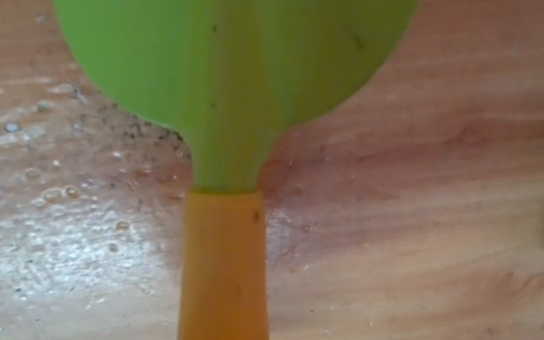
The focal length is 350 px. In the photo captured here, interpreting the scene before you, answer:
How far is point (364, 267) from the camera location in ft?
0.40

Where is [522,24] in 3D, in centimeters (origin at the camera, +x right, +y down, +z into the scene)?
(6.5, -3.6, 10.4)

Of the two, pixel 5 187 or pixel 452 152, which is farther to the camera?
pixel 452 152

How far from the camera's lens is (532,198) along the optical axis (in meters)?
0.12

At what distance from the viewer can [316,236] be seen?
0.374ft

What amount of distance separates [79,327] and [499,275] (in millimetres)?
147

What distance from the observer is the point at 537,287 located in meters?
0.14

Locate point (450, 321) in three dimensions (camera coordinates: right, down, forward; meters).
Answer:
(0.064, 0.052, 0.137)

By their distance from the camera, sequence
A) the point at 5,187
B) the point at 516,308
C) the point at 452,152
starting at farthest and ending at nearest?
the point at 516,308 > the point at 452,152 > the point at 5,187

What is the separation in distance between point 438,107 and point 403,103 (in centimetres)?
1.1

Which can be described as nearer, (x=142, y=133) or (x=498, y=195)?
(x=142, y=133)

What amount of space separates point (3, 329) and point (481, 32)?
0.546 feet

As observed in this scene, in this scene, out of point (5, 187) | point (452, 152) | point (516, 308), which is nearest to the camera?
point (5, 187)

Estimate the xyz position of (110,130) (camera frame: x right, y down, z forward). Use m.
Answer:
(-0.044, -0.010, 0.090)

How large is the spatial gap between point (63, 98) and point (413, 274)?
0.12 meters

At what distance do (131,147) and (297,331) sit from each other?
84mm

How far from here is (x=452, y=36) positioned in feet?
0.33

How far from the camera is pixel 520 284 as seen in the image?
0.14 m

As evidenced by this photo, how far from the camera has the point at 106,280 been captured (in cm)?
10.5

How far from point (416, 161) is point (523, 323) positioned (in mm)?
82

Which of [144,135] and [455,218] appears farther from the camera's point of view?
[455,218]

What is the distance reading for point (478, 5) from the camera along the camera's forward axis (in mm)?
100

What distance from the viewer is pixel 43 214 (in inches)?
3.69
